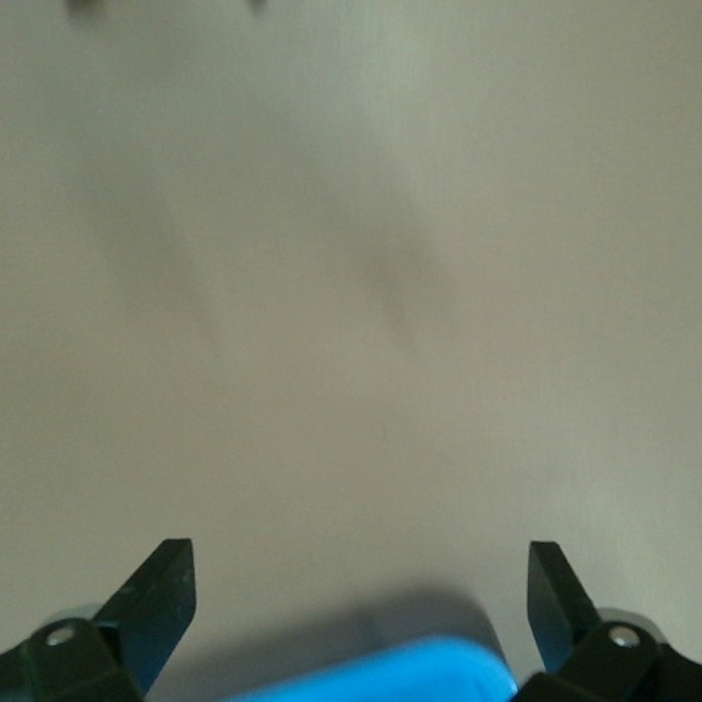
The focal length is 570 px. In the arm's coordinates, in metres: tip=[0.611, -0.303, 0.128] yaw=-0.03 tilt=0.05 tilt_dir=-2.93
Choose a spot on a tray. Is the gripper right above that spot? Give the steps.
Tray: pixel (394, 676)
Where the gripper would land: (388, 451)
Offset right in the image: about 0.003 m
Offset up in the image: about -0.105 m
Image right, in the arm's axes = (cos(yaw), sin(yaw)) = (cos(-0.03), sin(-0.03)) = (1.000, -0.030)
Image up, in the arm's axes = (-sin(yaw), cos(yaw)) = (0.030, 1.000)
Move = offset right * image right + offset up * image up = 0.003 * (1.000, -0.030) + (-0.105) * (0.030, 1.000) = (0.000, -0.105) m
Goal = tip + move = (0.611, -0.303) + (0.000, -0.105) = (0.611, -0.408) m
Distance to move = sqrt(0.000^2 + (-0.105)^2) = 0.105 m
Lined up (within 0.02 m)? 0.105 >= 0.02, so no
